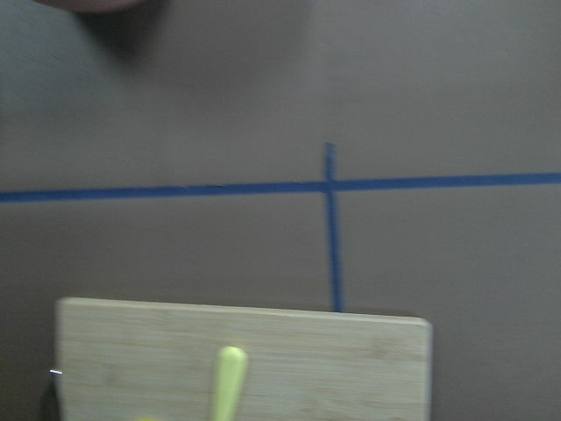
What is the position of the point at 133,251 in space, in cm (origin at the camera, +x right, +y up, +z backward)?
(-13.6, -3.6, -37.8)

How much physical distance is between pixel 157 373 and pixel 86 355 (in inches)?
2.60

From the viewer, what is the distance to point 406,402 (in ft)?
1.181

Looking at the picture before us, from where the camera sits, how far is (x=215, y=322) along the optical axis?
36.2 centimetres

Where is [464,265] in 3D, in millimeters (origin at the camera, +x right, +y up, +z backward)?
(167, -48, -372)

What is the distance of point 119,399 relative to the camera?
0.364 m

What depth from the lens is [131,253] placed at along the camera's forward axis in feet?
1.240

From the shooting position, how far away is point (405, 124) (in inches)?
14.60

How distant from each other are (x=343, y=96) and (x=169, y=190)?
18.1 cm

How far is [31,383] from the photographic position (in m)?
0.381

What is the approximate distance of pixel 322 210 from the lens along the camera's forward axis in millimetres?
374

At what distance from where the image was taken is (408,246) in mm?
373

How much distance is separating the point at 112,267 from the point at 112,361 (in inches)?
3.29

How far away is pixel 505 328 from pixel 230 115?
31.8 cm

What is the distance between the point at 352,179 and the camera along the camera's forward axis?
0.372 metres

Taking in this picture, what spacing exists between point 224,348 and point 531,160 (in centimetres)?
32.4

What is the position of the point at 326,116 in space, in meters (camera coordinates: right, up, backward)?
(0.042, 0.088, -0.372)

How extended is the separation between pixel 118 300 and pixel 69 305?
4.2 centimetres
